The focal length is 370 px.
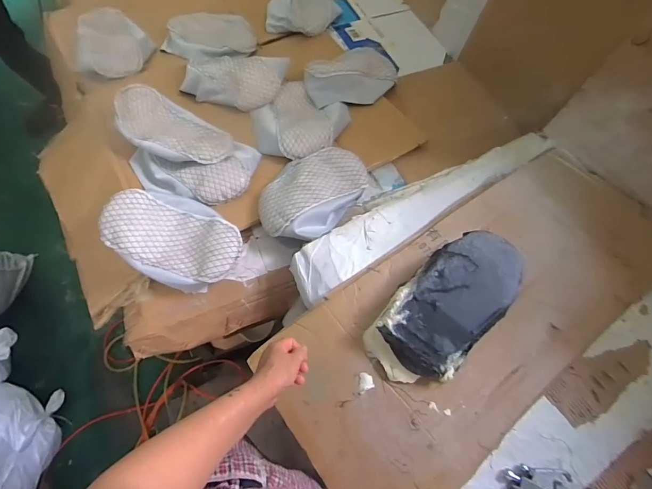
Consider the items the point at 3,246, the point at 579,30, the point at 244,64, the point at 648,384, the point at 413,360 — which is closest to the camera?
the point at 413,360

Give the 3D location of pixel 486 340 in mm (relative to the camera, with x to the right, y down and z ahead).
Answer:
(289, 174, 691)

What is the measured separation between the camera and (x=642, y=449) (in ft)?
2.115

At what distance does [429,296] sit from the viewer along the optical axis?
0.657 meters

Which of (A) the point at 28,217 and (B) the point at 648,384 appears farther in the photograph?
(A) the point at 28,217

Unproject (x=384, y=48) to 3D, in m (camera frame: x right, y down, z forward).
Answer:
(0.200, -0.680, 1.300)

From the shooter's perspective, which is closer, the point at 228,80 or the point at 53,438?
the point at 228,80

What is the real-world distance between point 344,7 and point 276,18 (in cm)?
25.2

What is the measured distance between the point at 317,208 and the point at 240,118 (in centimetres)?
43.2

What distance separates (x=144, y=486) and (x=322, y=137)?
33.05 inches

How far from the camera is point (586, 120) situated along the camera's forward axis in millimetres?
891

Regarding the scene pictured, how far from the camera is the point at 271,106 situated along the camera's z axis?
1033 millimetres

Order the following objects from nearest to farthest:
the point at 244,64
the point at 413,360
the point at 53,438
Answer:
the point at 413,360 < the point at 244,64 < the point at 53,438

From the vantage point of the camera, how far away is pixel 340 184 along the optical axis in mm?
891

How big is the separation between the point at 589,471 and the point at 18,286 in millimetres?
1881

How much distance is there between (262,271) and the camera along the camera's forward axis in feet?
2.862

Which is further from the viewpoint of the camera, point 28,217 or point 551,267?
point 28,217

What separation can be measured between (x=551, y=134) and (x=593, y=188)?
181 mm

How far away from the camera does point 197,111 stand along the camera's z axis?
106.4 cm

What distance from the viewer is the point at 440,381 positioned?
0.652 metres

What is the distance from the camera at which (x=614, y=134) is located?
868mm

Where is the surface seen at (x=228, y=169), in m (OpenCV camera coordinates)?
(-0.243, -0.185, 0.902)

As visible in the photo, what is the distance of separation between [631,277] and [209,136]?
997 mm
